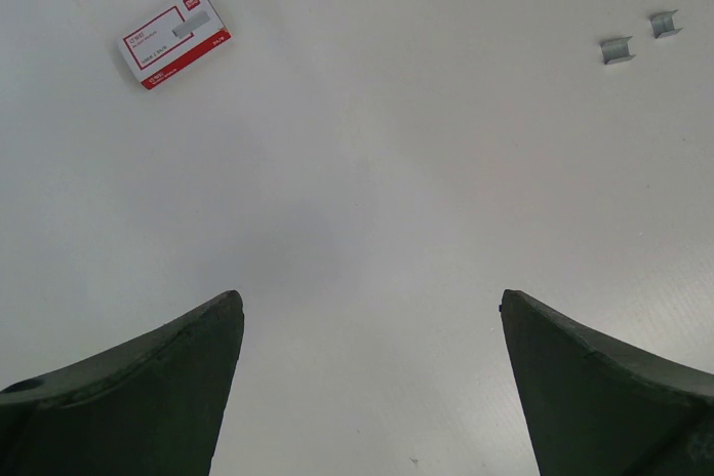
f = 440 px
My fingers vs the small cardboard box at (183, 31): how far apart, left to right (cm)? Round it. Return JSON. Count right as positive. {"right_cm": -13}
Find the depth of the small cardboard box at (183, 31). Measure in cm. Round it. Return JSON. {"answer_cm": 29}
